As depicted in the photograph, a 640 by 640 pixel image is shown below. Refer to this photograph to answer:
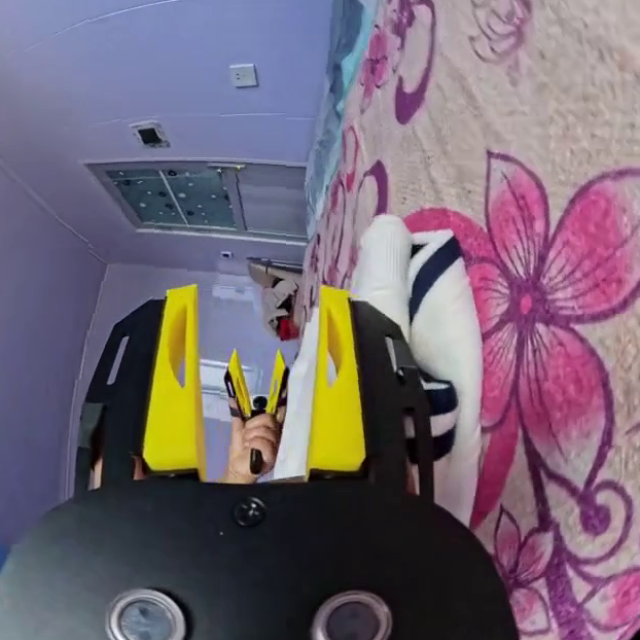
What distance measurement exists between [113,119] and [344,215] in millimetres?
1467

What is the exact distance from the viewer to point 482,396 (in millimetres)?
143

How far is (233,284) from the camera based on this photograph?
3050mm

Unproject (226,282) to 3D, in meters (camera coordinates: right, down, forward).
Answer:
(-1.009, -0.402, 3.050)

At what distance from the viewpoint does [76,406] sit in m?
2.517

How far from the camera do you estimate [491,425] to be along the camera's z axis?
5.17 inches

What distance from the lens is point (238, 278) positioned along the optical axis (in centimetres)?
306.5

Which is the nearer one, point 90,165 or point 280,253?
point 90,165

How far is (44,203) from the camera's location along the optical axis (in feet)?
5.391

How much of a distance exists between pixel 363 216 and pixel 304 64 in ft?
3.216

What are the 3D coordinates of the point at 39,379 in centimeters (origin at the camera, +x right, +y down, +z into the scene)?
(-260.1, 65.4, 191.4)

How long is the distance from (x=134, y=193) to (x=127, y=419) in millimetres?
2304

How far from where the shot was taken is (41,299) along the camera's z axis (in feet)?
6.084

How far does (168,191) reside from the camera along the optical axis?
1.711 meters

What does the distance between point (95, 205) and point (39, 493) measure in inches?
117.84

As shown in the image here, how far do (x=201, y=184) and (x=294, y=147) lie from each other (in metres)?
0.714

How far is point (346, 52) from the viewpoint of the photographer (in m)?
0.505

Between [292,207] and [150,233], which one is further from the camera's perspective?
[150,233]

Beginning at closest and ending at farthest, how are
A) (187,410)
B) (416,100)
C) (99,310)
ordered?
1. (187,410)
2. (416,100)
3. (99,310)

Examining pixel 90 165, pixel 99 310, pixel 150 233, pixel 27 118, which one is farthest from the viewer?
pixel 99 310

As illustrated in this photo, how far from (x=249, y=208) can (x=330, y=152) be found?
1249mm

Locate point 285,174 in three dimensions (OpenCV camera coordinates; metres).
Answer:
(-0.176, -0.838, 1.556)

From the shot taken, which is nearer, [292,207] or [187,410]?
[187,410]
